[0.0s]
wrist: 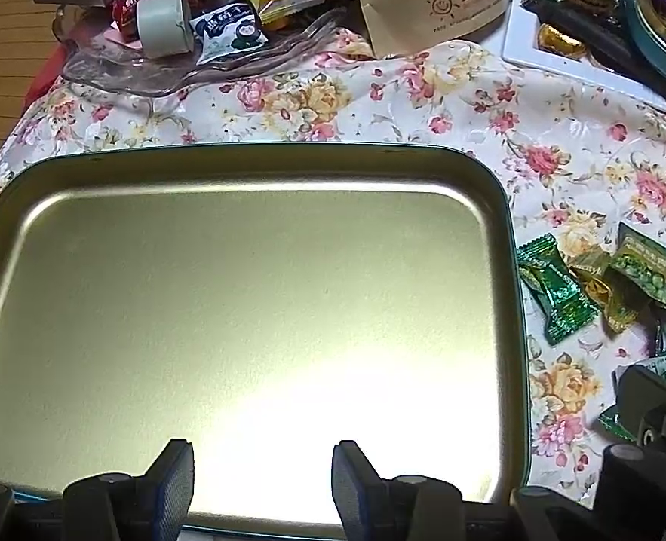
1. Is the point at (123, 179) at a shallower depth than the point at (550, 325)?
No
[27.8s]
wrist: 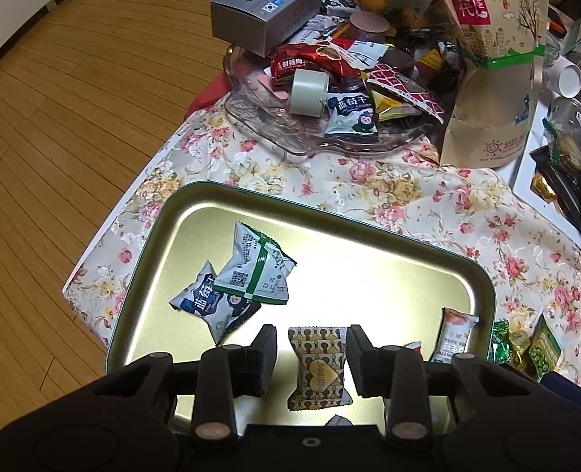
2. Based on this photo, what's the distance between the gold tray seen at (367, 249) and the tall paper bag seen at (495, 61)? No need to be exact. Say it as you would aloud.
Twenty-one centimetres
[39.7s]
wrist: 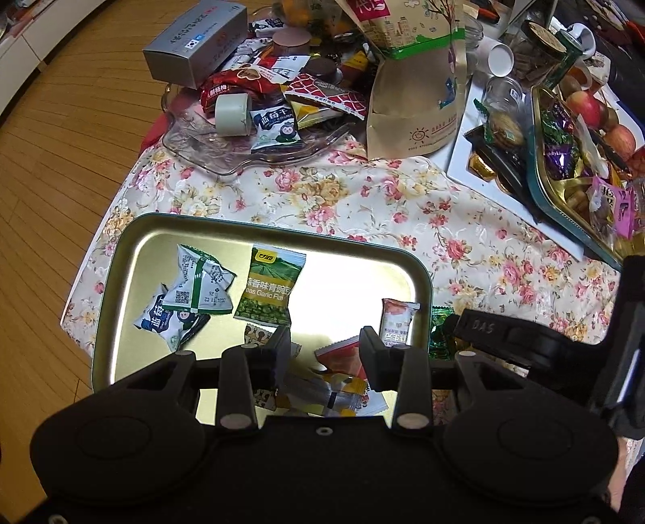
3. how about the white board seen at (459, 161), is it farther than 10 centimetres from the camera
Yes
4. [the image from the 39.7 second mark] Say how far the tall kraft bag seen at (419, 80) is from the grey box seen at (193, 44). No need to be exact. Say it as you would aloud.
Twenty-five centimetres
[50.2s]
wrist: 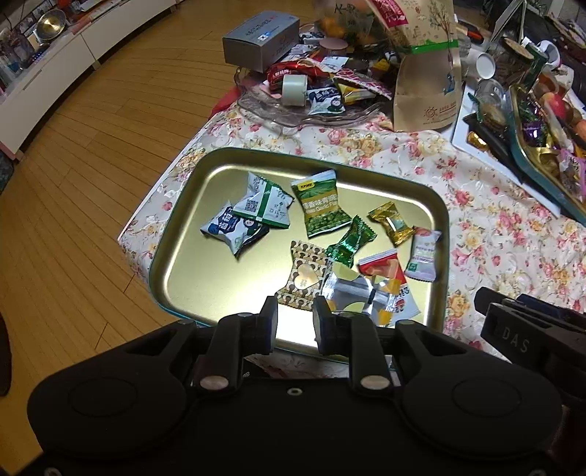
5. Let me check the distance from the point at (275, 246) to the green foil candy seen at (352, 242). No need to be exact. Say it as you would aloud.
Nine centimetres
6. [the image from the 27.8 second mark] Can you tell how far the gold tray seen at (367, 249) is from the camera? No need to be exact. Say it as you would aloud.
Thirty centimetres
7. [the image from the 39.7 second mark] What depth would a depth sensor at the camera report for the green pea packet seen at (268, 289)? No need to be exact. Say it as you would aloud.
Twenty-seven centimetres
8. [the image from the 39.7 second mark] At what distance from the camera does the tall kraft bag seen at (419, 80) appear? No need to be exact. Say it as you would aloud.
Twenty-four centimetres
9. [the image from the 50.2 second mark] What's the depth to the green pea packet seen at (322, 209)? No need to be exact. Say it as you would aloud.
Thirty-one centimetres
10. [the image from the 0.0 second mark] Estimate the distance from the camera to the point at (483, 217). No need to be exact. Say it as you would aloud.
Thirty-two centimetres
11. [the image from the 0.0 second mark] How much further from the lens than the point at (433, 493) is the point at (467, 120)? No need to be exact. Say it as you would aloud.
Twenty-six centimetres
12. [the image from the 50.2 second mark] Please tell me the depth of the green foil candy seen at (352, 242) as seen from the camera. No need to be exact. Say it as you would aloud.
Twenty-nine centimetres
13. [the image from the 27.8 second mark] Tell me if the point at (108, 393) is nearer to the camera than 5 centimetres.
No
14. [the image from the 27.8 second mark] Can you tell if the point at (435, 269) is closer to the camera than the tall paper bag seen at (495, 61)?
No
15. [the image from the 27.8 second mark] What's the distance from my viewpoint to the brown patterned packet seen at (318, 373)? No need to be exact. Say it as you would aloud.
Twenty-five centimetres
